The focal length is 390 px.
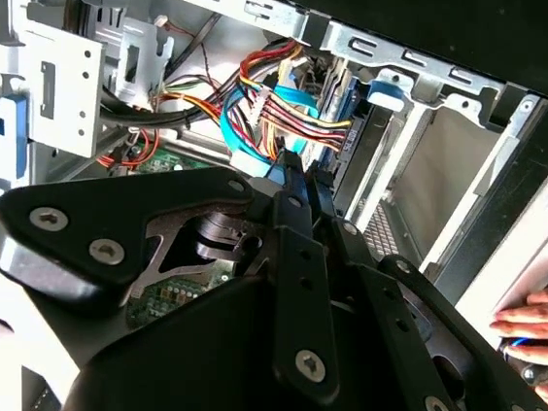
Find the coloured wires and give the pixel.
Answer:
(279, 102)

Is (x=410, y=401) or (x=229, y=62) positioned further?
(x=229, y=62)

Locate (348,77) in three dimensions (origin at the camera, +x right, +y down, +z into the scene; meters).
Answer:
(0.039, -0.068, 0.202)

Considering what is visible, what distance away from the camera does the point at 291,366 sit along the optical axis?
0.206 feet

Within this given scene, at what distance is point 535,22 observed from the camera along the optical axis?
15.1 cm

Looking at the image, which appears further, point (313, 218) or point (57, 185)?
point (313, 218)

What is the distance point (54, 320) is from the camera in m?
0.07

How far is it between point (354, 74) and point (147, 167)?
240mm

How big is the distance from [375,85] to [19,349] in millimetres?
168

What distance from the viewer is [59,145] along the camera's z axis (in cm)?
20.5

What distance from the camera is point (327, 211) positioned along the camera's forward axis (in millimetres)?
136

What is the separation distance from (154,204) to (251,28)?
27.0cm

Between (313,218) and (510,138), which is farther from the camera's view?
(510,138)

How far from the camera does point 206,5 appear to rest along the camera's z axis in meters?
0.16

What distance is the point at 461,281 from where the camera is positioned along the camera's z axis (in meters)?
0.21

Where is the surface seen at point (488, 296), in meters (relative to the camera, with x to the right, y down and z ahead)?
(0.241, 0.103, 0.426)

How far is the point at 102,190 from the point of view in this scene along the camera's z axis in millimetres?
87
